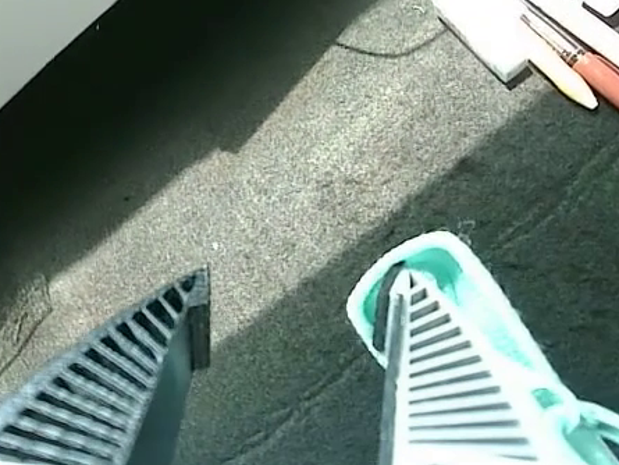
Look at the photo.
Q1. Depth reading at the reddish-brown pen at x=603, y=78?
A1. 0.300 m from the camera.

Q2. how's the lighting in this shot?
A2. it's uneven, with a bright band of light across the surface and dark shadows on both sides.

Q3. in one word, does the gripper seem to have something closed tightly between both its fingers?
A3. no

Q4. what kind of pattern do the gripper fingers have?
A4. rows of parallel ribs

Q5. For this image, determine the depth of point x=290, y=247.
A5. The depth is 0.329 m.

